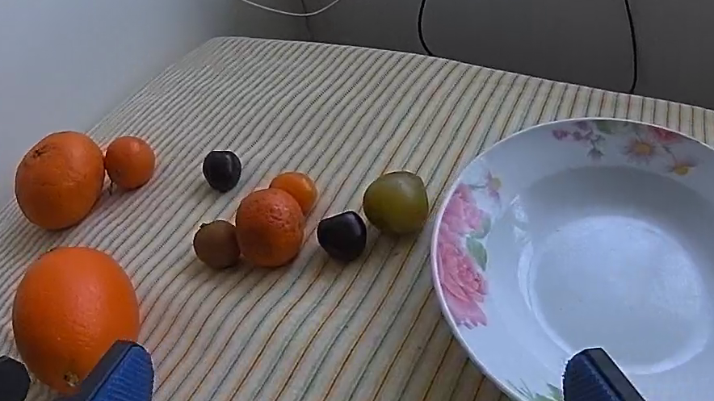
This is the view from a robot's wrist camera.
Does the width of the dark plum near (342, 236) exceed 10mm?
a) No
b) Yes
b
Moving the green plum near (394, 201) toward the mandarin: is that a move to the left or to the right in this view?
a) right
b) left
b
Relative to the dark plum near (342, 236), how far left/right, up/down and forward/back is the green plum near (394, 201), using the camera's directions?
a) left 25mm, up 17mm and back 1mm
b) right 25mm, up 17mm and back 1mm
b
